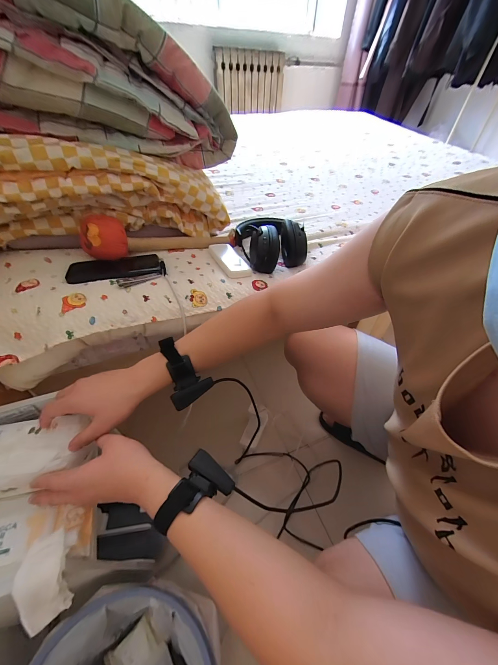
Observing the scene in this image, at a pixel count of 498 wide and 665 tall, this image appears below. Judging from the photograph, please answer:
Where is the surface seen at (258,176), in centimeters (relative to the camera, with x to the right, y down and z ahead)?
(4.6, -66.2, 112.9)

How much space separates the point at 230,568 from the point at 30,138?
681 millimetres

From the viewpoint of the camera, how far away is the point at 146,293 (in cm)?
48.6

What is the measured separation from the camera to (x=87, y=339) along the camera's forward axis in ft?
1.46

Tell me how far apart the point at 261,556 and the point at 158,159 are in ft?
2.29

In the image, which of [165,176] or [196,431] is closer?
[165,176]

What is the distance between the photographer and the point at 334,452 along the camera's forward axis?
2.626ft

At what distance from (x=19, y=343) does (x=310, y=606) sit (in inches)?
20.39

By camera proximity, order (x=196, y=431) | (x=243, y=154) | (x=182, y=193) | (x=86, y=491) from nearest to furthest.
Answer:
(x=86, y=491) → (x=182, y=193) → (x=196, y=431) → (x=243, y=154)

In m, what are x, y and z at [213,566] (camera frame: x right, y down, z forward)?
(-0.035, 0.235, 0.259)

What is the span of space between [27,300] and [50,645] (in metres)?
0.50

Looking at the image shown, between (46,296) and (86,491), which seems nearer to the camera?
(86,491)

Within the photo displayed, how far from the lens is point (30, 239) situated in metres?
0.54

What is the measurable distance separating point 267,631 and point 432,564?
0.638 feet

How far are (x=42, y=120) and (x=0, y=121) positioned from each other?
5.8 cm

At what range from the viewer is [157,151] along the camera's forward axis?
0.57 metres

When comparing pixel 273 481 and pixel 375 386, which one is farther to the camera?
pixel 273 481

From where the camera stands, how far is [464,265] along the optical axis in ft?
0.66

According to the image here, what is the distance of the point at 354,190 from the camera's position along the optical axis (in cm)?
105.4

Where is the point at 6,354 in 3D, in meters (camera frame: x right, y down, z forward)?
(-0.376, 0.035, 0.426)

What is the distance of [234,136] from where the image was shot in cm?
63.3

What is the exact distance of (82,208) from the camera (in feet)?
1.81

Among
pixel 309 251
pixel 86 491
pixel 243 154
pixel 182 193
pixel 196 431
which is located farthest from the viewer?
pixel 243 154
